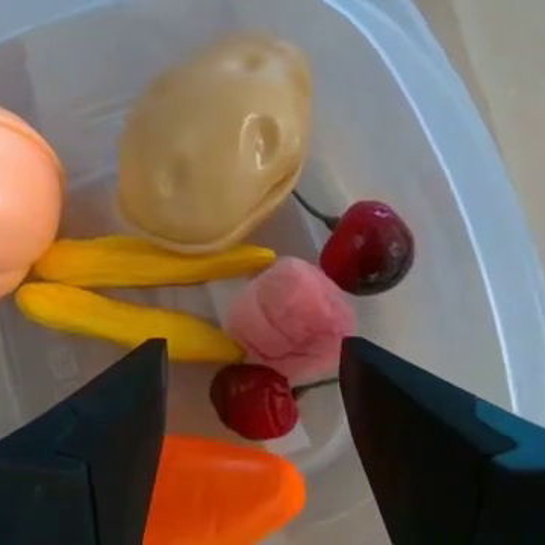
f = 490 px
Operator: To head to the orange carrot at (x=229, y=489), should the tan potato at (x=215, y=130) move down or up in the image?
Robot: down
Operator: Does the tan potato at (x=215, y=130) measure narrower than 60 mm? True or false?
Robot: true
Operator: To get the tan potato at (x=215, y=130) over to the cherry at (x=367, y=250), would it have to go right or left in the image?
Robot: right
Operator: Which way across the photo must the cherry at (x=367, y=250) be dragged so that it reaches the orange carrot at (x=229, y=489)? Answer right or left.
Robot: left
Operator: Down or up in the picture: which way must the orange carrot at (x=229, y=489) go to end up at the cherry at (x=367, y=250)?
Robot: up
